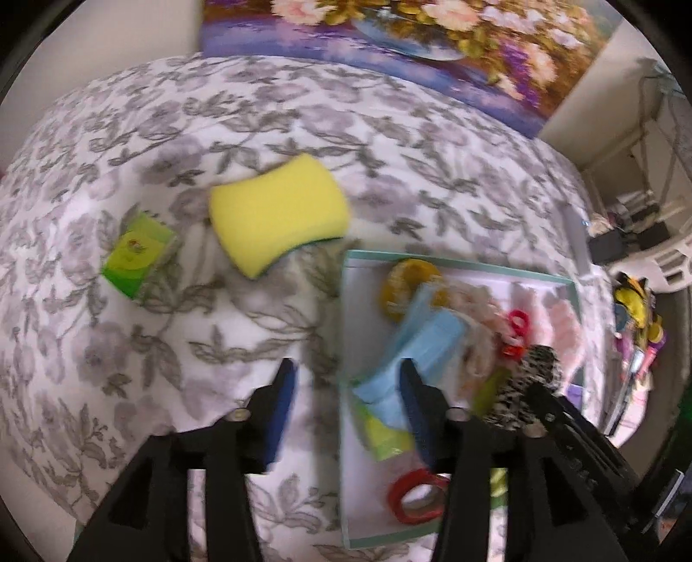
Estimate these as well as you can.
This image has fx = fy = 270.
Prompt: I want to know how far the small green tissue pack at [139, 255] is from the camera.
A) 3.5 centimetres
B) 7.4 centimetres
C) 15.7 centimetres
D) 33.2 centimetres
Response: C

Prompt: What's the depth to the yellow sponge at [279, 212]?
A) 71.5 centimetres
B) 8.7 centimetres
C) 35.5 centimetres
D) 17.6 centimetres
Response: D

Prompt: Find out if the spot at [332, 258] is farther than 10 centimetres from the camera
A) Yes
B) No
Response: A

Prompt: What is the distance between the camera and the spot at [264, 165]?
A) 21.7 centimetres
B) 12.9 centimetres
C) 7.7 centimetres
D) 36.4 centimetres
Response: A

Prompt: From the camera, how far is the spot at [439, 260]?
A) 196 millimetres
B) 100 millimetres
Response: A

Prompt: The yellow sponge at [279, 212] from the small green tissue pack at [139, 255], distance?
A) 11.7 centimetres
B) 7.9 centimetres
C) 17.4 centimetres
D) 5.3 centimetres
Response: A

